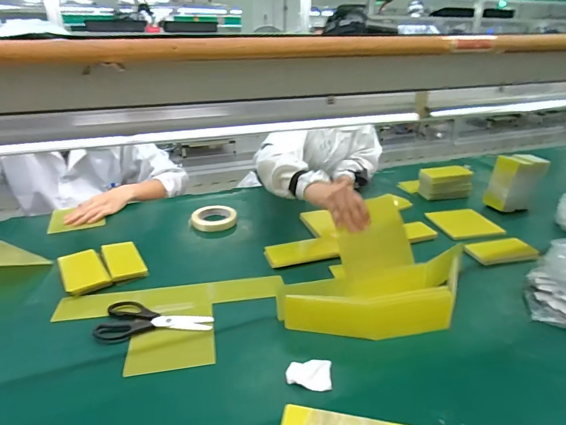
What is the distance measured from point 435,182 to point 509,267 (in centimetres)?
36.1

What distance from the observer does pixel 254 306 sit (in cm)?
67.9

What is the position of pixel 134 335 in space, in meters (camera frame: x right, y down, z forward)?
(-0.242, 0.201, 0.608)

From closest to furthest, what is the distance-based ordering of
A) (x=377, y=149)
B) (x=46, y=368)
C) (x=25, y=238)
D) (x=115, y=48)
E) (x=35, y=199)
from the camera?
(x=115, y=48)
(x=46, y=368)
(x=25, y=238)
(x=35, y=199)
(x=377, y=149)

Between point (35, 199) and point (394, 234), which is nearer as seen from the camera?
point (394, 234)

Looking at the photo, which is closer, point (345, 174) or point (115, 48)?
point (115, 48)

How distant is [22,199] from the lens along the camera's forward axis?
42.60 inches

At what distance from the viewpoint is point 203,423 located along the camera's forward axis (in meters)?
0.497

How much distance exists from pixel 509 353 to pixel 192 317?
518 mm

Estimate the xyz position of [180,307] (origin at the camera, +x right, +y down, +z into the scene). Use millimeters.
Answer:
(-184, 171, 669)

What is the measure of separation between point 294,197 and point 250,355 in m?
0.360

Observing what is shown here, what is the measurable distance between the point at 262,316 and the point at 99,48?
19.16 inches

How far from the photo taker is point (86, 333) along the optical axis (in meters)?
0.620

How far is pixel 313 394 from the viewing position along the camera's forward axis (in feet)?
1.701

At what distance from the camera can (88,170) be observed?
1.125 metres

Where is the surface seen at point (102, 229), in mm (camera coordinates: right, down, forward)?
(-509, 48, 1053)

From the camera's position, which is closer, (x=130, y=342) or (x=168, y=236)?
(x=130, y=342)

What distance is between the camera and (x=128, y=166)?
1.197 meters

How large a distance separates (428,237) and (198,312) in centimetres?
57.9

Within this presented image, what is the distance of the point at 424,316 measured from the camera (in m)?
0.631

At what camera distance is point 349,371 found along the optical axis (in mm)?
561

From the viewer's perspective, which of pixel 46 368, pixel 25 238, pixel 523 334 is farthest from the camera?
pixel 25 238
